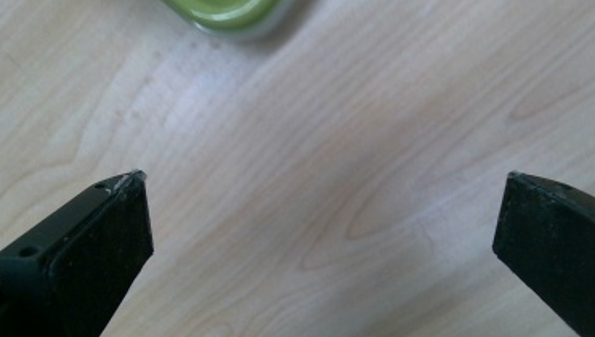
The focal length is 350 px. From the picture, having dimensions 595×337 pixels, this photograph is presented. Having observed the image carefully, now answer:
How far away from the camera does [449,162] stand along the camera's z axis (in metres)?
0.159

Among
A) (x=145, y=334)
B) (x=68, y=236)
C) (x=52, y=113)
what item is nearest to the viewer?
(x=68, y=236)

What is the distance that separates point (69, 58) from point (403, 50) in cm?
15.1

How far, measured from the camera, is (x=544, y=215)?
7.9cm

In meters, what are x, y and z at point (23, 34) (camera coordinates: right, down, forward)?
(-0.127, -0.062, 0.157)

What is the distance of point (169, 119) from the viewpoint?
16.2 centimetres

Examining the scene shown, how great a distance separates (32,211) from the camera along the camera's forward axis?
0.587 feet

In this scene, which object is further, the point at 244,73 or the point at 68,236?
the point at 244,73

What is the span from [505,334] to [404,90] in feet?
0.440

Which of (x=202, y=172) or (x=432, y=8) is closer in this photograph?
(x=432, y=8)

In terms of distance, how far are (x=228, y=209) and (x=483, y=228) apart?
122 mm

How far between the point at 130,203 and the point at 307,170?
0.094 metres

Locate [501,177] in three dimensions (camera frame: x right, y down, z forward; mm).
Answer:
(92, 4, 159)

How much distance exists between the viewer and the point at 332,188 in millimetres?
165

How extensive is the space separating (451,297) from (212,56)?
0.534ft

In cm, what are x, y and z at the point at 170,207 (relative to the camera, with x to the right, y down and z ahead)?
(-6.4, 2.0, 17.3)

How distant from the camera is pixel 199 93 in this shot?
0.520 ft

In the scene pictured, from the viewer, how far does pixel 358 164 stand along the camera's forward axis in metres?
0.162

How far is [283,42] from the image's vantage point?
15.1 cm

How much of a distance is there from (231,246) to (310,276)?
0.043 meters

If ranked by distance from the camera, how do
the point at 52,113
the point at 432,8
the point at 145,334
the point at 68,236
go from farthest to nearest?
the point at 145,334 → the point at 52,113 → the point at 432,8 → the point at 68,236

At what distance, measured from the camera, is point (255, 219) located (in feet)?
0.561
